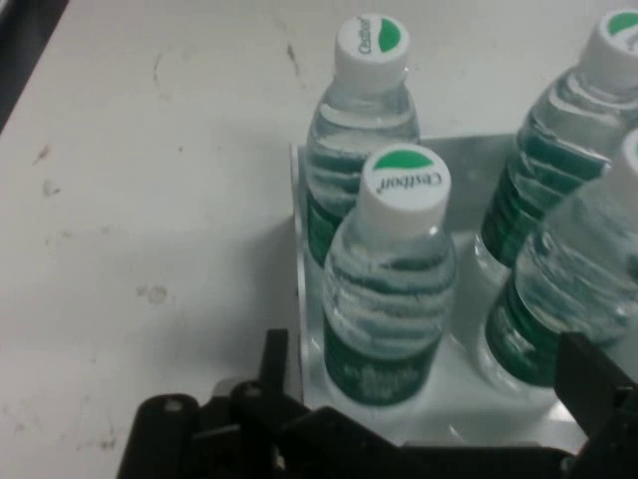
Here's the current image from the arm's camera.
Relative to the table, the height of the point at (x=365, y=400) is five centimetres.
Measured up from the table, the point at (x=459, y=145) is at seven centimetres.
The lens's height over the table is thirty-six centimetres.
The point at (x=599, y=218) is sixteen centimetres above the table.
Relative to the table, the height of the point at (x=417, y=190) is nineteen centimetres.
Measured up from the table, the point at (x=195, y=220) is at zero centimetres.
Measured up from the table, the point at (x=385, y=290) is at fifteen centimetres.
